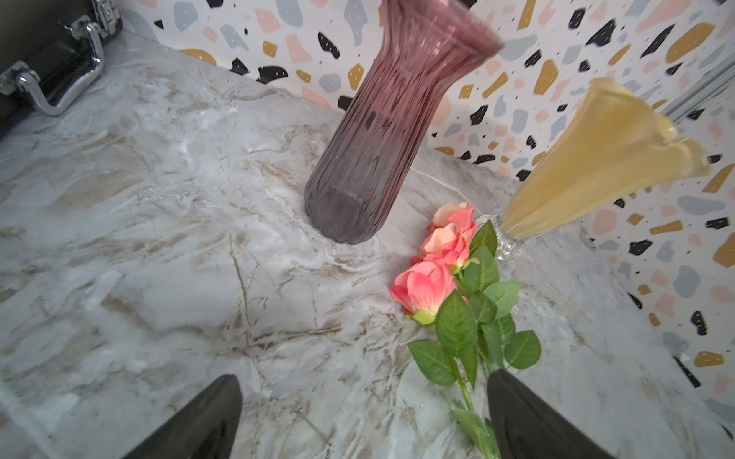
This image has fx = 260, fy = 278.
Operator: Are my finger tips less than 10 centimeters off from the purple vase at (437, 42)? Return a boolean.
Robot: false
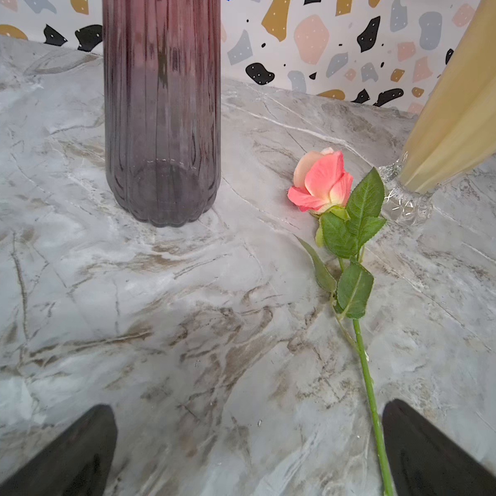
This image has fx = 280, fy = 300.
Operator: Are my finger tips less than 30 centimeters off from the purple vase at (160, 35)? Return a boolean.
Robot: true
